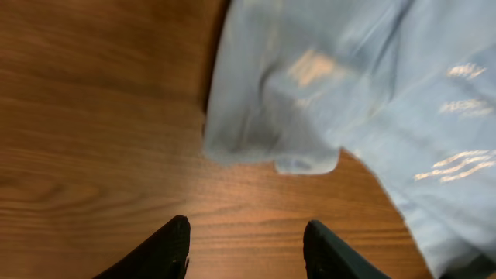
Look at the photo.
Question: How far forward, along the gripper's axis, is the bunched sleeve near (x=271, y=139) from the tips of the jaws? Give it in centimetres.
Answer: It's 9.0 centimetres.

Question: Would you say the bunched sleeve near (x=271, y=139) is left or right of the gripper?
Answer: Right.

